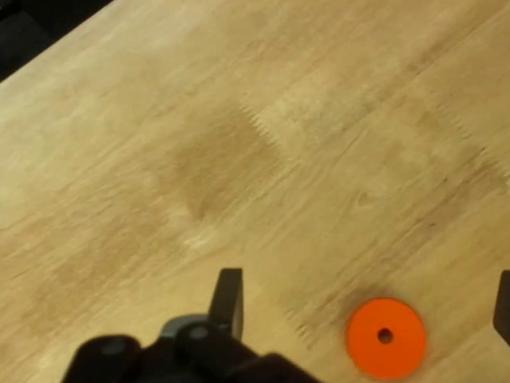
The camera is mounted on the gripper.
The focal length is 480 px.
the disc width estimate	38 mm.
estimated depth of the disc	222 mm.
